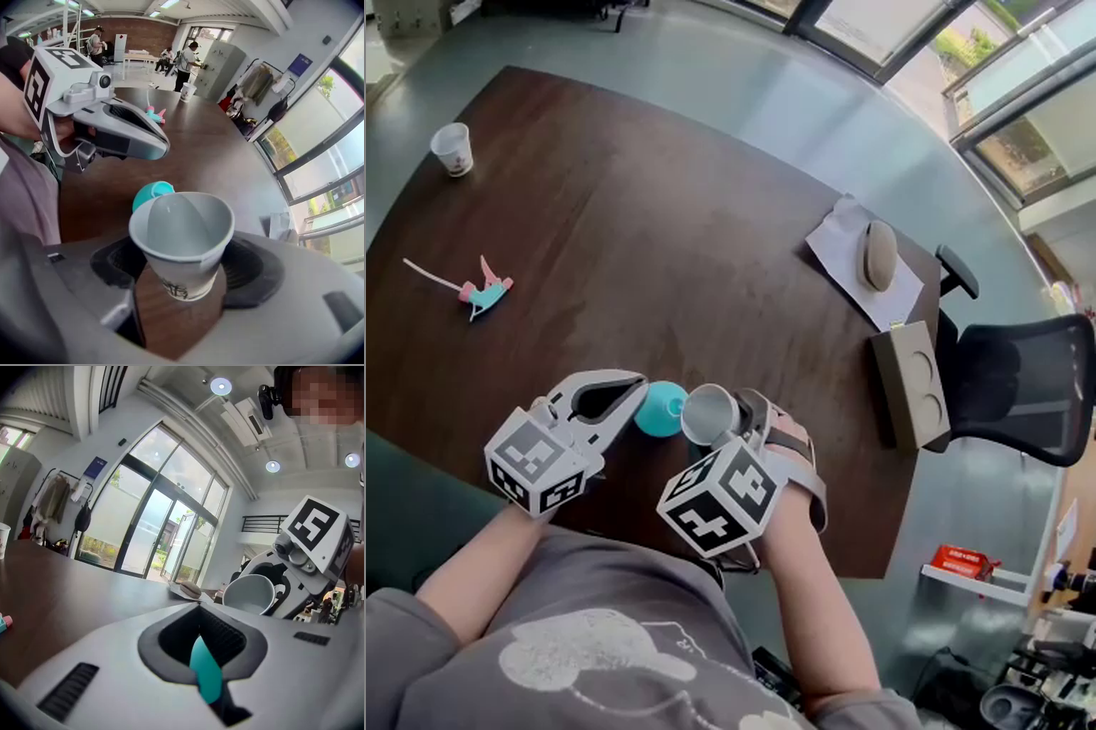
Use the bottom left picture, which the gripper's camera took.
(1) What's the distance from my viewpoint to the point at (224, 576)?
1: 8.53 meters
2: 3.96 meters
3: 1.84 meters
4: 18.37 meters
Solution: 2
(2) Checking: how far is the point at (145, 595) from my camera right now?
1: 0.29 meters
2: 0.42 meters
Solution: 2
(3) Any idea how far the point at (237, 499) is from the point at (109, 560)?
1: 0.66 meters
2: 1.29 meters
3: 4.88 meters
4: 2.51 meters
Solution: 3
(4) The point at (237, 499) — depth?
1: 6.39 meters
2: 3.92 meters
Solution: 2
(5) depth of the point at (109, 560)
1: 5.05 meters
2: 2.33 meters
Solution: 2
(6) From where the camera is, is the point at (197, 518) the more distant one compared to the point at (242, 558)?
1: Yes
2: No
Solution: 2
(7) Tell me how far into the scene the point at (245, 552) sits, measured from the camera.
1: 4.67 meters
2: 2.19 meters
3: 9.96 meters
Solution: 1
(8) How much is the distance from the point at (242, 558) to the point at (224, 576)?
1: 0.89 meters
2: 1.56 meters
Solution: 2
